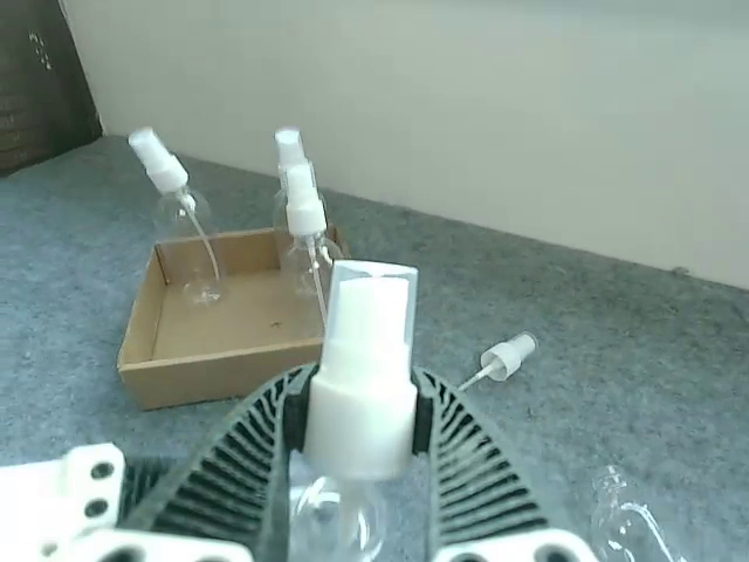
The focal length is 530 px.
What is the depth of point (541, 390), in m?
0.357
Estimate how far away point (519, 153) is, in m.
0.473
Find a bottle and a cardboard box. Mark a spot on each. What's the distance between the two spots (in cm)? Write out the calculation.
Bottle: at (183, 219), depth ≈ 38.6 cm
Cardboard box: at (172, 344), depth ≈ 39.1 cm
Offset across the image ≈ 9.2 cm
Depth offset = 39.1 - 38.6 = 0.5 cm
Straight-line distance = √(offset across the image² + depth offset²) = √(9.2² + 0.5²) = 9.2 cm
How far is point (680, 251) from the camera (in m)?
0.455
